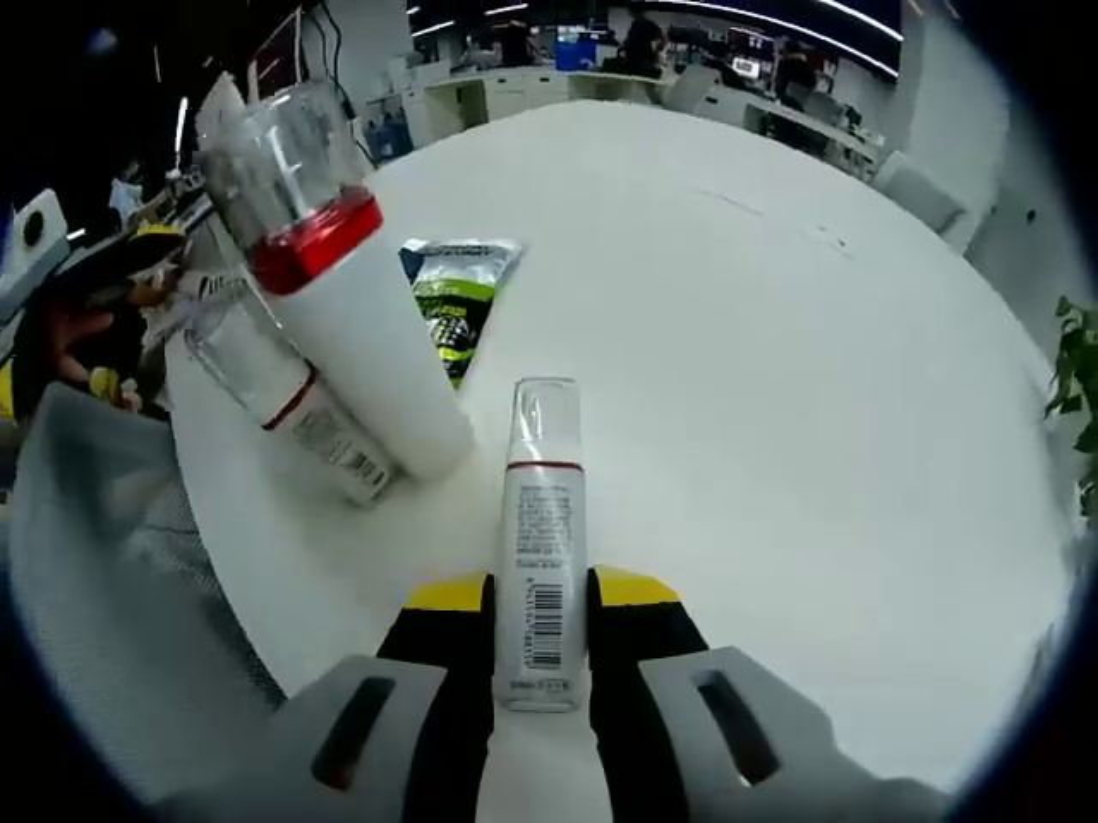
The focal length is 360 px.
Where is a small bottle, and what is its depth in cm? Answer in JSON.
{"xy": [542, 575], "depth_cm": 10.1}
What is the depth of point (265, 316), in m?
0.09
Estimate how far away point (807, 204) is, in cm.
33.4
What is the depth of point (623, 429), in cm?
17.8
